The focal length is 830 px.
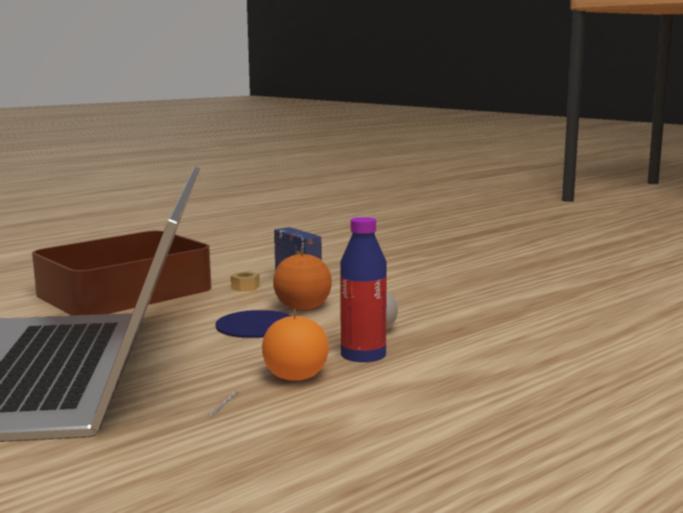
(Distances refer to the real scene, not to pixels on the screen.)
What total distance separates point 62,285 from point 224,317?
0.768ft

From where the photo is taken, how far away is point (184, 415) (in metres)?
0.825

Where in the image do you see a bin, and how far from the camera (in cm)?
(119, 279), 114.5 cm

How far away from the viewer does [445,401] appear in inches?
33.63

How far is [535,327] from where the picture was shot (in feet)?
3.539

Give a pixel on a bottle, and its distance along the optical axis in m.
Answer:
(363, 295), 0.941 m

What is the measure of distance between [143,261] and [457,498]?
25.51 inches

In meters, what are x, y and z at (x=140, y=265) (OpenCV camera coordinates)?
(-0.282, 0.013, 1.163)

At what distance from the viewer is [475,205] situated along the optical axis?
1.905m

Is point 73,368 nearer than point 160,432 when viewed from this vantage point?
No

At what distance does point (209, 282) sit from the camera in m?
1.251

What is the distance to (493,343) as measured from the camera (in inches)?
40.18

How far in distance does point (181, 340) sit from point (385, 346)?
0.260 meters

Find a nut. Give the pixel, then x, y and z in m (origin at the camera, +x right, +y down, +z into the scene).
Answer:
(245, 281), at (-0.144, 0.038, 1.242)

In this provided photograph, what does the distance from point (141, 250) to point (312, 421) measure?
63.7 centimetres

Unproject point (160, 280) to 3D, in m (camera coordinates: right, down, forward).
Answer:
(-0.259, 0.035, 1.190)

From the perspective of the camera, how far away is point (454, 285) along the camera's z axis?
1266 millimetres

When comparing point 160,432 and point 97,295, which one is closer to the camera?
point 160,432

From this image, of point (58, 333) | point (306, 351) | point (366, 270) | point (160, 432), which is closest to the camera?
point (160, 432)

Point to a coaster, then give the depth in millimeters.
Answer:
[248, 323], 1087 millimeters

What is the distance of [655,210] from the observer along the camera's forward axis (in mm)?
1831
